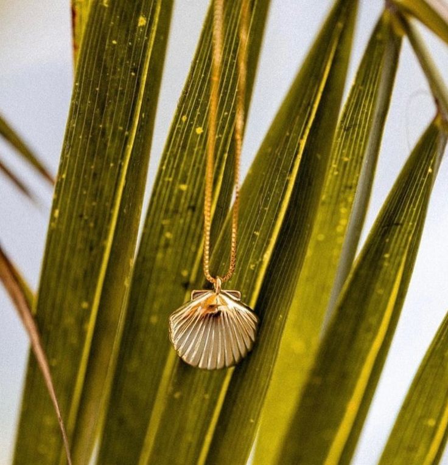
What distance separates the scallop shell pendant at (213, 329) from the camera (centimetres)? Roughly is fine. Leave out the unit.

14

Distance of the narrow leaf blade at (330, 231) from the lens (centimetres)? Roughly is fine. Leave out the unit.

14

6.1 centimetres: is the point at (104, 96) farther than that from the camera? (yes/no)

Yes.

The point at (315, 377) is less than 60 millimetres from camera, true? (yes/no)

No.

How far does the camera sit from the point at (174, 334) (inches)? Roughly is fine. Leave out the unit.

5

